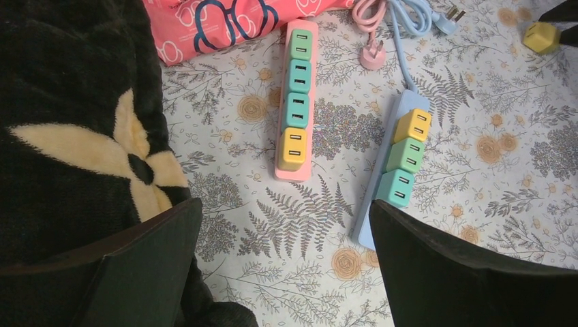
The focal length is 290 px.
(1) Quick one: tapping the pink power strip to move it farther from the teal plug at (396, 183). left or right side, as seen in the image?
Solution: right
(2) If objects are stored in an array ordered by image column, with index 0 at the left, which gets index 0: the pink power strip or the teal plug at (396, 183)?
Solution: the pink power strip
